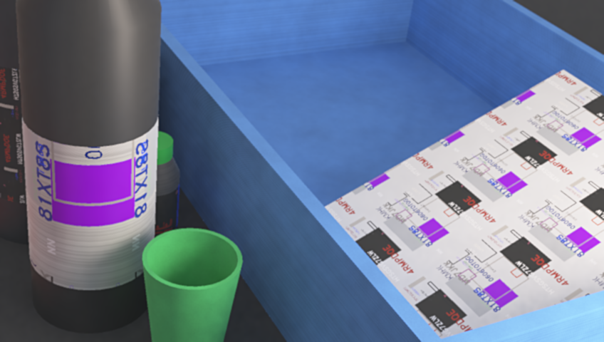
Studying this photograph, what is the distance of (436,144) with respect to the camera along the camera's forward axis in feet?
2.531

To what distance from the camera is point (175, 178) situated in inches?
28.20

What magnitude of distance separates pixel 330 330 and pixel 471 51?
1.741 feet

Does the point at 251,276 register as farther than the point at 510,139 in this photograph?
No

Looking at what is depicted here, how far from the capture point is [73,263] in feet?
2.031

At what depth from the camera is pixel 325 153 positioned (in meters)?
0.897

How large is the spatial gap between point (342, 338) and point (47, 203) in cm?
21.2

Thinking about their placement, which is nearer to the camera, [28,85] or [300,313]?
[28,85]

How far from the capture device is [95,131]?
566 mm

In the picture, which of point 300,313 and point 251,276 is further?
point 251,276

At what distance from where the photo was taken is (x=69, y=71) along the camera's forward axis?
1.782ft

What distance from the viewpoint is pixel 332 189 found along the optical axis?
84.4 centimetres

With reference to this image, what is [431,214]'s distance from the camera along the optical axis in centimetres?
71.6

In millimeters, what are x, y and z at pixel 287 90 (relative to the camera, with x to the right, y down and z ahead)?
(-16, -88, 1003)

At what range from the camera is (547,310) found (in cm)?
54.0

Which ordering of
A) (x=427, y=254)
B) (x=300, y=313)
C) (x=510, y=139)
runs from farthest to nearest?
(x=510, y=139), (x=427, y=254), (x=300, y=313)

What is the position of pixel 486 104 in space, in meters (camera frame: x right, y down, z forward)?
(0.208, -0.075, 1.029)

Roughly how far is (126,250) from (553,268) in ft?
0.995

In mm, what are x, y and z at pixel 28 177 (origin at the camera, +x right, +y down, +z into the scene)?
(-182, 4, 607)

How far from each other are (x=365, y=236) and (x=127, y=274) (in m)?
0.188

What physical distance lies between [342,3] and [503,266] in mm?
500

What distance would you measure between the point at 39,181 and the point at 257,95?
0.420m

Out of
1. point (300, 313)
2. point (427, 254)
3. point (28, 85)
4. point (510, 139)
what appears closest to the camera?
point (28, 85)
